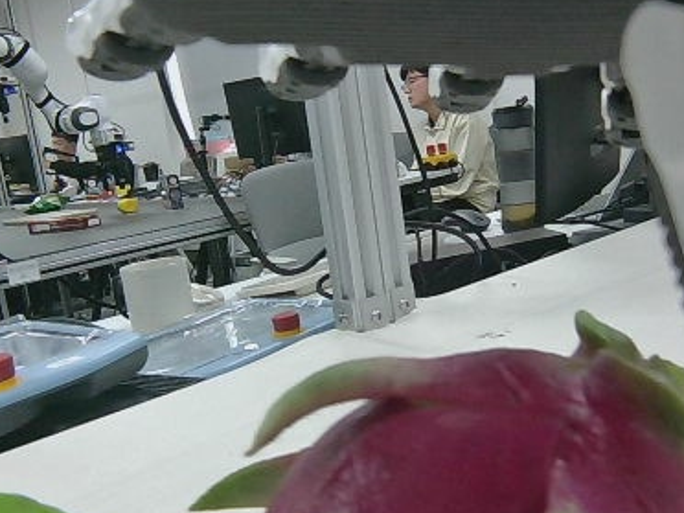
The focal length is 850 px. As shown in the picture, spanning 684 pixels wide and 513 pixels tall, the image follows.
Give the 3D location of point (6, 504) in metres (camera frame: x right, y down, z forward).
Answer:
(-0.092, 0.068, 0.237)

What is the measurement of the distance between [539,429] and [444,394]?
0.023 metres

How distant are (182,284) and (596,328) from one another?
36.94 inches

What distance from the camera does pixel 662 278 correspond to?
69.4 cm

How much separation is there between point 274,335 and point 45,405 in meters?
0.306

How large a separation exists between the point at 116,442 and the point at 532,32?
449 mm

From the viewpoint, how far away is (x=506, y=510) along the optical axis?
0.530 ft

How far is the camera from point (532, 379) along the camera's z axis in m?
0.188

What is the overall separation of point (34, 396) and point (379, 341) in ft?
0.784

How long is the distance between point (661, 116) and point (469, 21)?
2.3cm

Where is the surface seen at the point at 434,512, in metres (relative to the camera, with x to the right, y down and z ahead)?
(0.018, 0.050, 0.165)

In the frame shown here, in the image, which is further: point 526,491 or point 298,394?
point 298,394

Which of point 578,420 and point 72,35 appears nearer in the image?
point 72,35

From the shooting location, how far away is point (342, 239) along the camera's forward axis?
646 mm

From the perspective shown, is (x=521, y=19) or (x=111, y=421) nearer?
(x=521, y=19)

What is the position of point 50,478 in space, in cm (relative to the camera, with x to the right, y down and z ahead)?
(-15.2, 11.7, 45.3)

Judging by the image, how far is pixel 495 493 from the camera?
6.46 inches

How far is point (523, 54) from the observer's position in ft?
0.316

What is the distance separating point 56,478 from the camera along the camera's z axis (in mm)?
451

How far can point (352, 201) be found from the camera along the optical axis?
640 millimetres

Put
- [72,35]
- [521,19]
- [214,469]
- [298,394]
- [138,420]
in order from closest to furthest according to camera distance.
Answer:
[521,19] < [72,35] < [298,394] < [214,469] < [138,420]

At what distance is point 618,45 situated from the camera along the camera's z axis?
95mm

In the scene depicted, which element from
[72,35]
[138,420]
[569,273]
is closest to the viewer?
[72,35]
